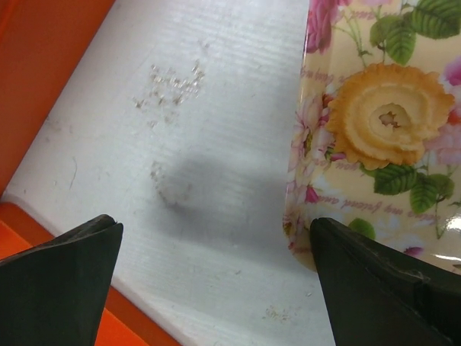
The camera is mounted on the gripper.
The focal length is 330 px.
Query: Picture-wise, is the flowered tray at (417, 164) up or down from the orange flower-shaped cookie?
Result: Down
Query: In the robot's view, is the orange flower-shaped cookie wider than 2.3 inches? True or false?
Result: False
